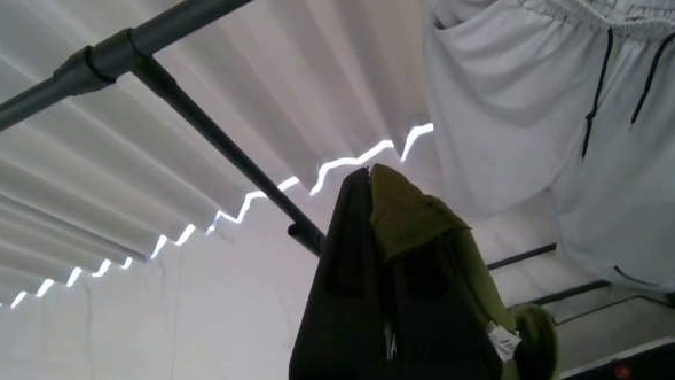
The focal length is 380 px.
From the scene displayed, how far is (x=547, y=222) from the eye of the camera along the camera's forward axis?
1163 mm

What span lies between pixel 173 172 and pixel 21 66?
54.0cm

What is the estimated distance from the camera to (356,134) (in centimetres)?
148.3

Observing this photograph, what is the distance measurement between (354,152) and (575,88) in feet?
3.727

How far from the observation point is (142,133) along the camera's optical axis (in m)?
1.246

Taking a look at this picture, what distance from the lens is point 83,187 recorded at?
1.376 m

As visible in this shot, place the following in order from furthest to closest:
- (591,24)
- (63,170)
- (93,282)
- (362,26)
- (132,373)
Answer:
(93,282)
(132,373)
(63,170)
(362,26)
(591,24)

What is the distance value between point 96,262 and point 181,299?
560mm

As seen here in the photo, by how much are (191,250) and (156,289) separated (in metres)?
0.227

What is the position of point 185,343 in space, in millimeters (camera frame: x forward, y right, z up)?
(1468, -606, -613)

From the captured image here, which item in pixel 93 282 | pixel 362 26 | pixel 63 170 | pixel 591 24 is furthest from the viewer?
pixel 93 282

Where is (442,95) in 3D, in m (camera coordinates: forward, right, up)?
(0.597, 0.171, 0.151)

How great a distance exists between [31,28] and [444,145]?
105.6 cm

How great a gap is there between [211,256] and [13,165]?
759mm

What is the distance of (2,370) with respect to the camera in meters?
1.766

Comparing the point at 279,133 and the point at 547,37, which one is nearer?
the point at 547,37

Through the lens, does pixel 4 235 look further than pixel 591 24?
Yes

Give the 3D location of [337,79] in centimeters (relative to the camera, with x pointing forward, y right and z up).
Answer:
(124.2, 0.1, 36.8)

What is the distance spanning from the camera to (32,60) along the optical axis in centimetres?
98.0

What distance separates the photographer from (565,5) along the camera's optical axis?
1.182ft

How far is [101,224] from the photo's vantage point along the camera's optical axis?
156.5 centimetres

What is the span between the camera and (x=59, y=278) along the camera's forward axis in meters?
1.847
